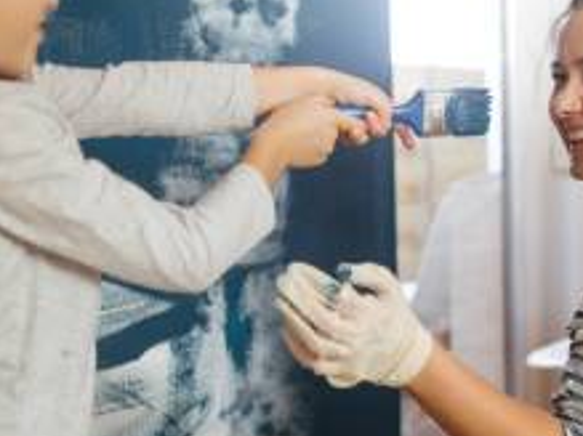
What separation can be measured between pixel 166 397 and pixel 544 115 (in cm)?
142

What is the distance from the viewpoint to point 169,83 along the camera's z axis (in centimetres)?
115

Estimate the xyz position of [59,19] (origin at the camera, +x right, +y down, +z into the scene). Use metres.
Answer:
(-0.28, -0.24, 1.48)

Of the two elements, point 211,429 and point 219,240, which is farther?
point 211,429

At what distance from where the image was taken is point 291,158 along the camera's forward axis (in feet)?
3.46

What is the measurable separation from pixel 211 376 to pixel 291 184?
1.08 ft

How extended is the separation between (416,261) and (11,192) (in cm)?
166

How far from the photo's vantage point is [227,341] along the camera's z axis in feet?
5.68

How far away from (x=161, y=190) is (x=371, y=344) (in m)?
0.74

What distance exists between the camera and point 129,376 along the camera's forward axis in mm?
1592

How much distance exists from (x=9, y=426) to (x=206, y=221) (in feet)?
0.74

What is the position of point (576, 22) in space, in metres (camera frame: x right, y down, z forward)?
(0.30, -0.21, 1.21)

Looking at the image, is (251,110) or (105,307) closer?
(251,110)

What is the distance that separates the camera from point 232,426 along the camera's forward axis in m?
1.75

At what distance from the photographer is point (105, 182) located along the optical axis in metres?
0.92

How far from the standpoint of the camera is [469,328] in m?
2.62

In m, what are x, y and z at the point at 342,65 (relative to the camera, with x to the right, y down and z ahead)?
(0.08, -0.25, 1.89)

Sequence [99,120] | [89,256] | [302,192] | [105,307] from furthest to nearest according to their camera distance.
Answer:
1. [302,192]
2. [105,307]
3. [99,120]
4. [89,256]

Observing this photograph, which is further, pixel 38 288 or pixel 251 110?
pixel 251 110

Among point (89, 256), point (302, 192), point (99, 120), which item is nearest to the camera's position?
point (89, 256)

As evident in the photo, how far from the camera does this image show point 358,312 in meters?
0.94

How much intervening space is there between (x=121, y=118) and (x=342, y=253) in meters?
0.83

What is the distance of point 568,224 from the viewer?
280cm
